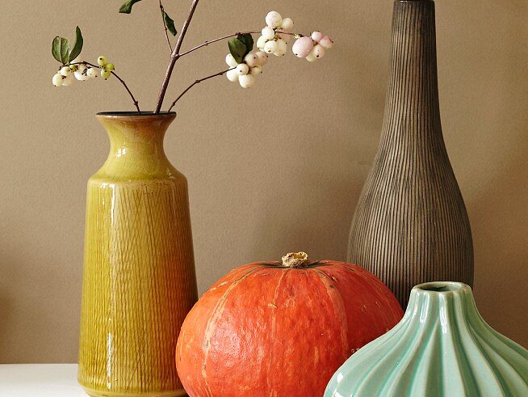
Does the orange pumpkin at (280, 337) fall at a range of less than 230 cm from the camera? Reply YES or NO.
YES.
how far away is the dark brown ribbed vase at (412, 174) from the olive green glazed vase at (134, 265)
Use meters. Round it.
0.24 m.
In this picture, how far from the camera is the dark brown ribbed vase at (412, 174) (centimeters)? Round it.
109 cm.
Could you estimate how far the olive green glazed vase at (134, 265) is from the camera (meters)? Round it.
1.06 m.
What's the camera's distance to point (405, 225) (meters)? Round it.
1.08 m.
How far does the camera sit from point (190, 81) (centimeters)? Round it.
120 cm.
